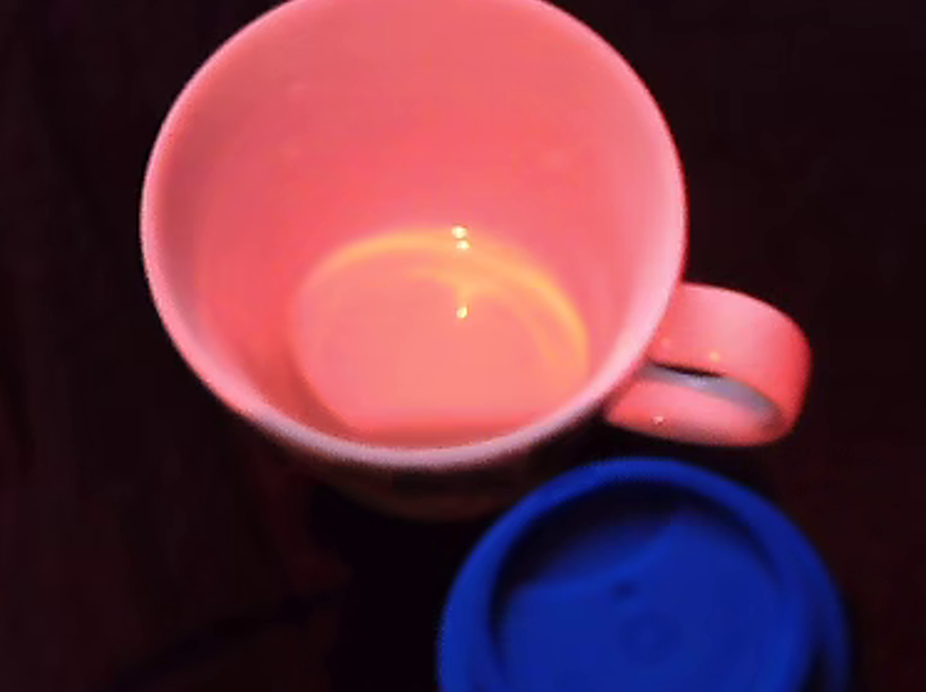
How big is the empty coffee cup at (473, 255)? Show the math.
Real size ≈ 8.1 cm
Edges: (231, 408), (668, 133)
Apparent size = sqrt((668 - 231)^2 + (408 - 133)^2) = 516 px
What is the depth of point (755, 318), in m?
0.186
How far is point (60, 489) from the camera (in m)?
0.231
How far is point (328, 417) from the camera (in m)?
0.230
